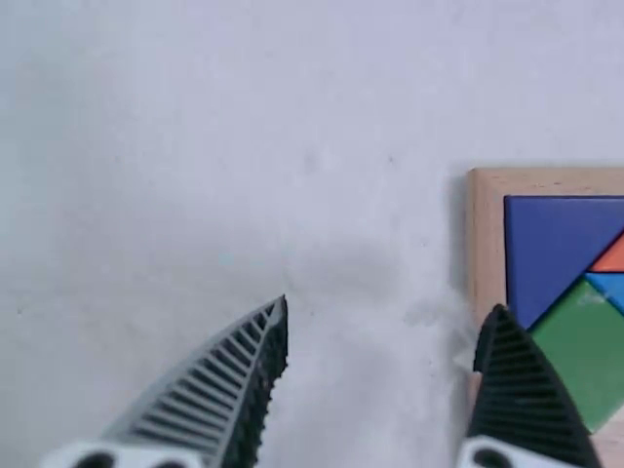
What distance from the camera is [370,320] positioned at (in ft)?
0.516

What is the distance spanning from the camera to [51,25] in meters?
0.173

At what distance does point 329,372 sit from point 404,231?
57 mm

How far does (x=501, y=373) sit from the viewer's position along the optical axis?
0.097 metres

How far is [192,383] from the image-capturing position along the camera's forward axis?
0.085 m

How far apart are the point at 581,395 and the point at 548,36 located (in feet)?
0.408

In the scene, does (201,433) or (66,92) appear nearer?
(201,433)

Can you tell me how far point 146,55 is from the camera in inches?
6.63

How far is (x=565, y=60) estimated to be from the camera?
0.158m

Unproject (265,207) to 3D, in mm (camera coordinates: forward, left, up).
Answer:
(161, 18, 12)

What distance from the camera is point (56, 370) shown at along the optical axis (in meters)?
0.160

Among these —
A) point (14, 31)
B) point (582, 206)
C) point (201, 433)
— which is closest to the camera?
point (201, 433)

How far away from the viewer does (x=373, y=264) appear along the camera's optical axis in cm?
15.7

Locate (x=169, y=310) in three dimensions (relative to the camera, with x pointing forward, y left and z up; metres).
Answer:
(0.160, 0.053, -0.026)

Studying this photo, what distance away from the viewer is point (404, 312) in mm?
155

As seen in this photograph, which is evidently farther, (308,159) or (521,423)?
(308,159)

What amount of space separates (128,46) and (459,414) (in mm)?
181

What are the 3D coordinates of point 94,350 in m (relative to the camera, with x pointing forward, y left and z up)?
(0.160, 0.080, -0.040)

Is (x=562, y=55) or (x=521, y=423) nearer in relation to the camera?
(x=521, y=423)

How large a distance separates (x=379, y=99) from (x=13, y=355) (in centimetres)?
16.4

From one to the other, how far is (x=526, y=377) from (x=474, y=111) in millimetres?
100

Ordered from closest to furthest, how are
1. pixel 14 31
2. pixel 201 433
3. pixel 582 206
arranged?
pixel 201 433 < pixel 582 206 < pixel 14 31

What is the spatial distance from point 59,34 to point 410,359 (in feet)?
0.595
